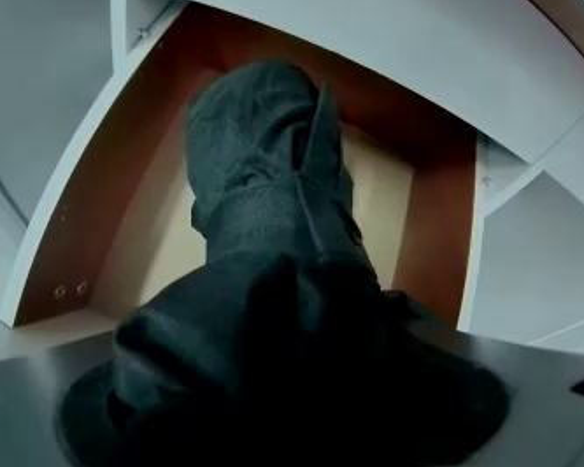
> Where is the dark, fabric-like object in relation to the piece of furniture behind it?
The dark, fabric-like object is in front of and above an open drawer.
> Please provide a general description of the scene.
The view looks down into an open drawer with reddish-brown inner sides, a pale base and whitish outer surfaces. A dark, fabric-like object with folds and creases fills the centre of the view and hides much of the drawer's interior. The image is strongly curved, as though taken through a wide-angle lens.
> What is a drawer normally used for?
It is normally used for storing items inside a piece of furniture.
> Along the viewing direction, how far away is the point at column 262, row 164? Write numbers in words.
eleven centimetres
